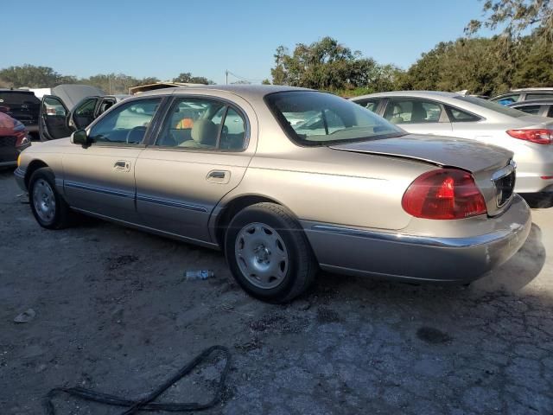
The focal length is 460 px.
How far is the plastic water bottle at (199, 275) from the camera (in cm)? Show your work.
Opposite edges: (184, 276), (214, 274)
True size: about 23.8 cm
Apparent size = sqrt((214 - 184)^2 + (276 - 274)^2) = 30 px
Distance = focal length * true size / apparent size = 460 * 23.8 / 30 = 364.9 cm
